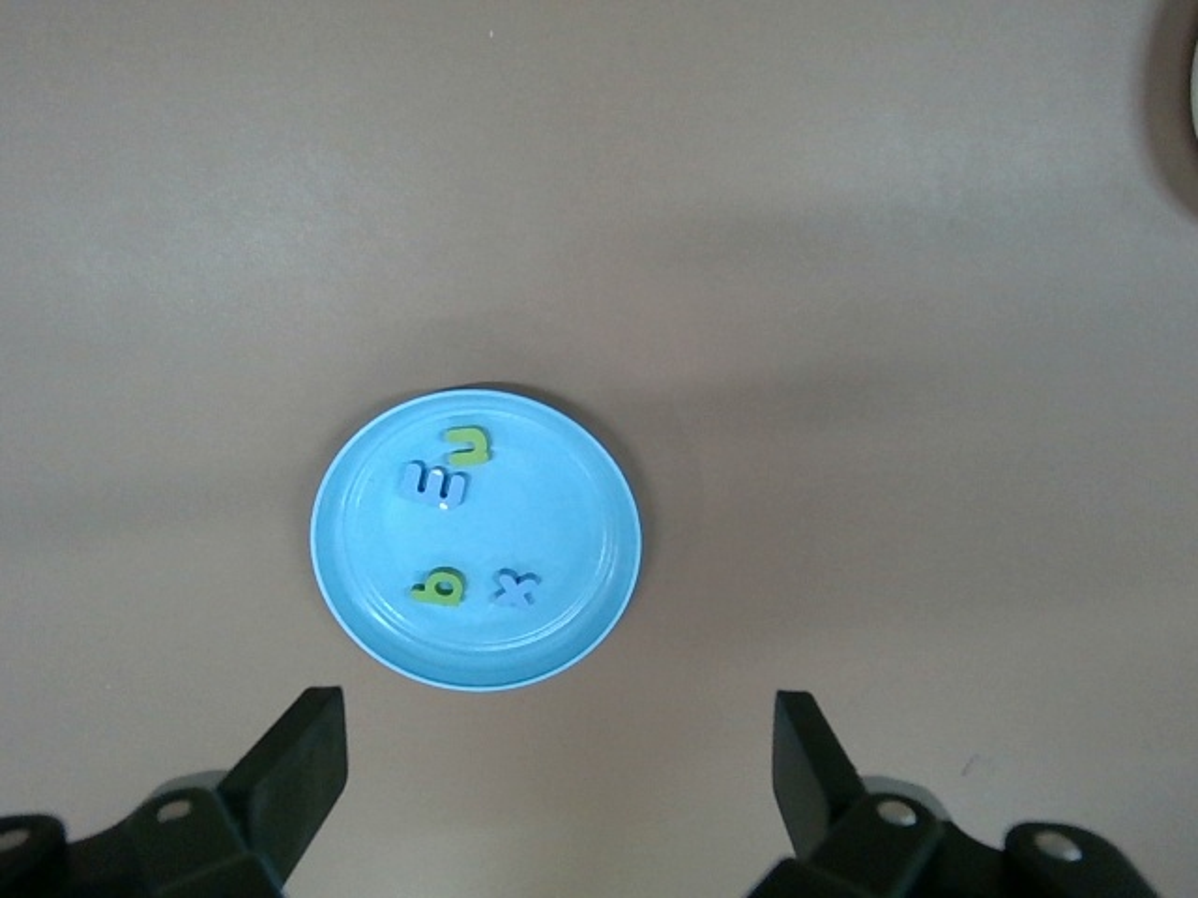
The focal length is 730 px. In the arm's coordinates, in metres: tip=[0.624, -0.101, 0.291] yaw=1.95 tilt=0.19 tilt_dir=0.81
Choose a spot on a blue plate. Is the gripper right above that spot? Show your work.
Blue plate: at (562, 620)
Where the gripper would land: (549, 438)
Offset right in the picture ≈ 0.002 m
Offset up in the picture ≈ -0.124 m
Picture right, in the arm's axes = (cos(yaw), sin(yaw)) = (cos(1.95), sin(1.95)) = (-0.370, 0.929)
Picture up, in the arm's axes = (-sin(yaw), cos(yaw)) = (-0.929, -0.370)
Move = offset right × picture right + offset up × picture up = 0.002 × (-0.370, 0.929) + (-0.124) × (-0.929, -0.370) = (0.114, 0.048) m
New position = tip + move = (0.624, -0.101) + (0.114, 0.048) = (0.738, -0.053) m
Length of the move = √(0.114² + 0.048²) = 0.124 m
Lined up (within 0.02 m)? 0.124 ≥ 0.02, so no
